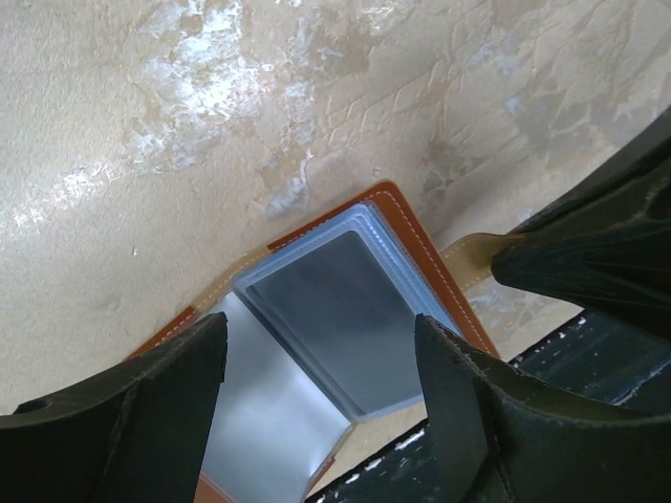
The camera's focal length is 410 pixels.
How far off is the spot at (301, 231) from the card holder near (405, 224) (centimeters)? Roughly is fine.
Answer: 5 cm.
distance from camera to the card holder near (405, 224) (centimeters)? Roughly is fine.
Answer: 15 cm.
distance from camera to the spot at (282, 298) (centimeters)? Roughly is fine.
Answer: 16 cm.
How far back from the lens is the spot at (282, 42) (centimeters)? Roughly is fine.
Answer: 16 cm.
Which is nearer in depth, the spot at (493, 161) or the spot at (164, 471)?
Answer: The spot at (164, 471).
